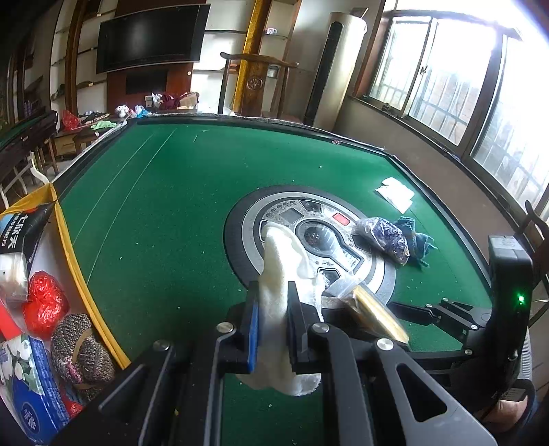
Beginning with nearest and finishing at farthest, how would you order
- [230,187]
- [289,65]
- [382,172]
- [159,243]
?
[159,243] < [230,187] < [382,172] < [289,65]

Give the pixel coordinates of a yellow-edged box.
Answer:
(68, 237)

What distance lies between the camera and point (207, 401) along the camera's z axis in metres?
0.042

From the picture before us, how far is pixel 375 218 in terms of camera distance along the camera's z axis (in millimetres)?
272

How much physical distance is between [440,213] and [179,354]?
0.596 m

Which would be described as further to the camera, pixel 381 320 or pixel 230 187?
pixel 230 187

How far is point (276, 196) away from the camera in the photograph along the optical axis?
0.299 meters

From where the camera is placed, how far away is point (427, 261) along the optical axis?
274 mm

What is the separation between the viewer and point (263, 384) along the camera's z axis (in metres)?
0.085

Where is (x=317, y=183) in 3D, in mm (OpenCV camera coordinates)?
(80, -87, 357)

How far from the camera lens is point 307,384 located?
0.081 m

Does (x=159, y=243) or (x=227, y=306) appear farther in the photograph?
(x=159, y=243)

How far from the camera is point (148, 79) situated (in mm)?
1481

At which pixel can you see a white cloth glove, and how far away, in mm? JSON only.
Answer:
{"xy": [280, 271], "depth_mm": 112}

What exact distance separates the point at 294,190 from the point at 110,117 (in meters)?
2.403

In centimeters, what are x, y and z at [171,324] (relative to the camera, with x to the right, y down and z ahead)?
(-8.2, 7.5, 14.7)

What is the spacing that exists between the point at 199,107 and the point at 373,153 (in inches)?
75.15

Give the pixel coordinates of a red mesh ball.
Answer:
(45, 305)

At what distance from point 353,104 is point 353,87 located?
191 millimetres

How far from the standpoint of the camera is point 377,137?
1.479m
